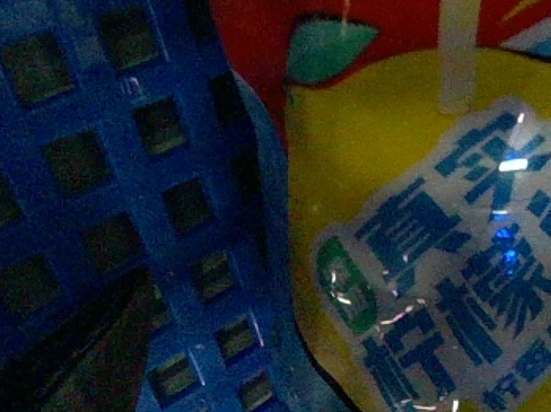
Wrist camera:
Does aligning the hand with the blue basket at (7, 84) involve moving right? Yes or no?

No

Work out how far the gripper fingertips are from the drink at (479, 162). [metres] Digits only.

0.042

